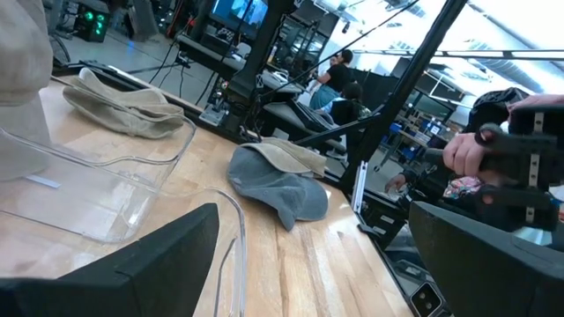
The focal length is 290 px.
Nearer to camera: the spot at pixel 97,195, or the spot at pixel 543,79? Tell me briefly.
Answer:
The spot at pixel 97,195 is in front.
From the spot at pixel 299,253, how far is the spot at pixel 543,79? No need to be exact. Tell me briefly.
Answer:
Somewhere around 207 inches.
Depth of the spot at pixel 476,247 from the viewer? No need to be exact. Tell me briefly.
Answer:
The camera is 3 inches from the spot at pixel 476,247.
